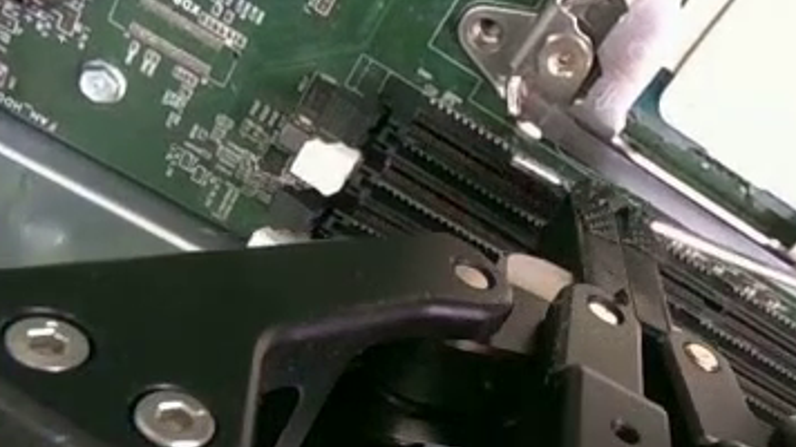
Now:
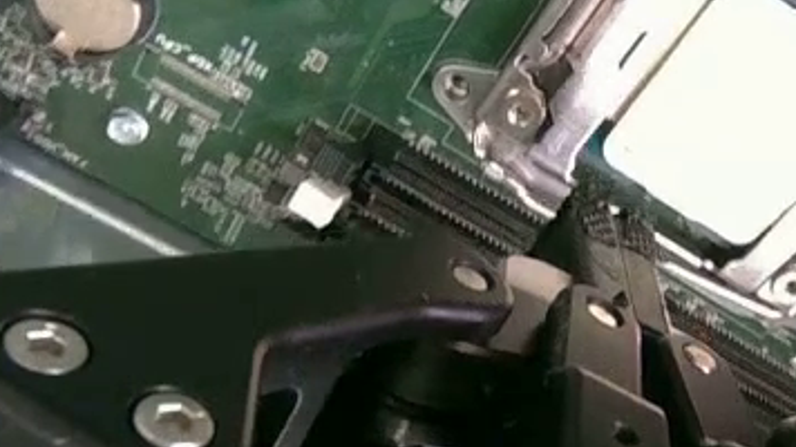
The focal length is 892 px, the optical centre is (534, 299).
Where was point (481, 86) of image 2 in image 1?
[517, 30]
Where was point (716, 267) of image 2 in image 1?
[783, 245]
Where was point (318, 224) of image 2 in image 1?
[326, 192]
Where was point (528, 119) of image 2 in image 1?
[572, 69]
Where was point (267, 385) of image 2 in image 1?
on the gripper
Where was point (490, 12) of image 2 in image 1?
out of view
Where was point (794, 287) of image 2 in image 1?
out of view
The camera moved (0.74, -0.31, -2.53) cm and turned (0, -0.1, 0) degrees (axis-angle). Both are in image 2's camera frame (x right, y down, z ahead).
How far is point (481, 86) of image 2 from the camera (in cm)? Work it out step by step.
In image 1: (517, 30)
Lens distortion: small
Corrected for the turn = (517, 30) rotated by (0, 0.1, 0) degrees = (519, 30)
Disparity in y = 30 - 86 = -56 px
Pixels from centre = 30 - 299 = -269 px
Depth = (focal length * move down - pixels from centre * move ahead) / disparity = (892 * (-0.31) - (-269) * (-2.53)) / (-56) = (-276.52 - 680.57) / (-56) = -957.09 / (-56) = 17.1 cm
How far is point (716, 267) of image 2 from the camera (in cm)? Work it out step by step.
In image 1: (783, 245)
Lens distortion: small
Corrected for the turn = (783, 245) rotated by (0, 0.1, 0) degrees = (785, 245)
Disparity in x = 785 - 716 = 69 px
Pixels from centre = 785 - 534 = 251 px
Depth = (focal length * move right - pixels from centre * move ahead) / disparity = (892 * 0.74 - 251 * (-2.53)) / 69 = (660.08 - (-635.03)) / 69 = 1295.11 / 69 = 18.8 cm
